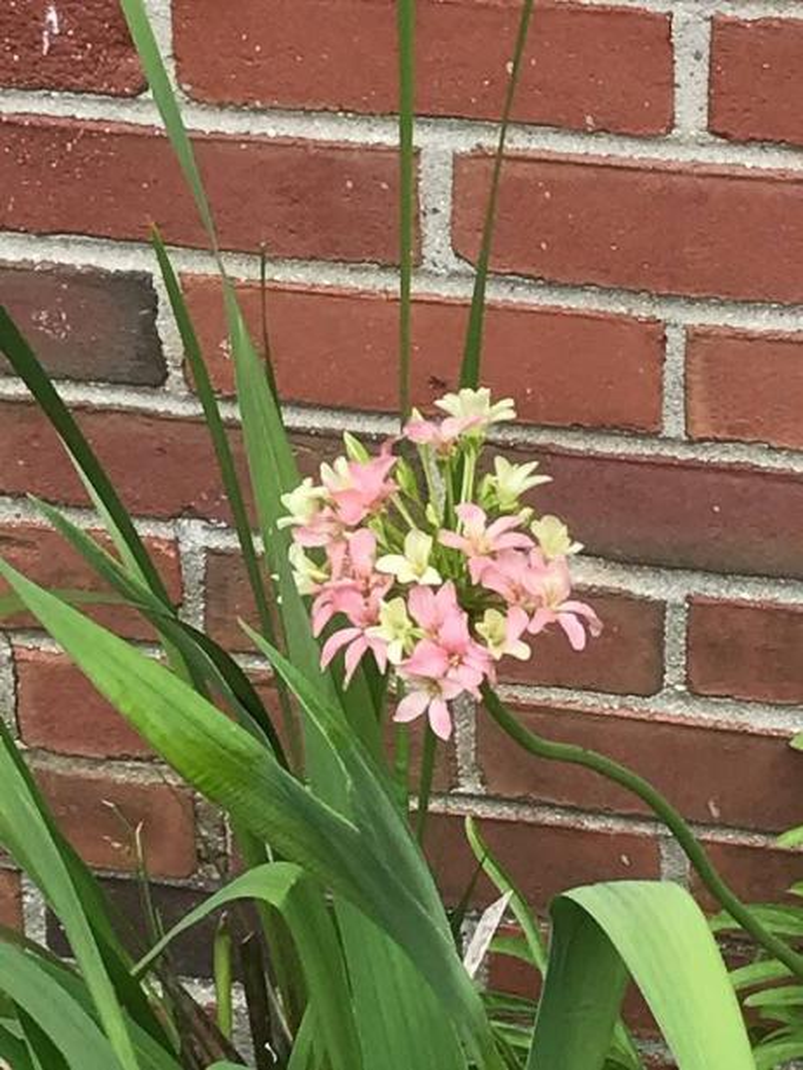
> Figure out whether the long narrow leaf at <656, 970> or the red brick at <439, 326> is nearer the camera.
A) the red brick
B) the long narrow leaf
B
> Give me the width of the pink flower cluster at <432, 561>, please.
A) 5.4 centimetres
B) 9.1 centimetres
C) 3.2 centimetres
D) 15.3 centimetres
B
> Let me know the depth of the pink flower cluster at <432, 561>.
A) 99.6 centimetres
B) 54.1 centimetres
A
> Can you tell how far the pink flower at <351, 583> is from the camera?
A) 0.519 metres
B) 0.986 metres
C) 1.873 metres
B
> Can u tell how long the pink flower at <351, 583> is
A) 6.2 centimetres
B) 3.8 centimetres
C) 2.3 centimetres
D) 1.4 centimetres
B
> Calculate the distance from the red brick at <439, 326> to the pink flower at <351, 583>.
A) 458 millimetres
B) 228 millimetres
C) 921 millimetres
A
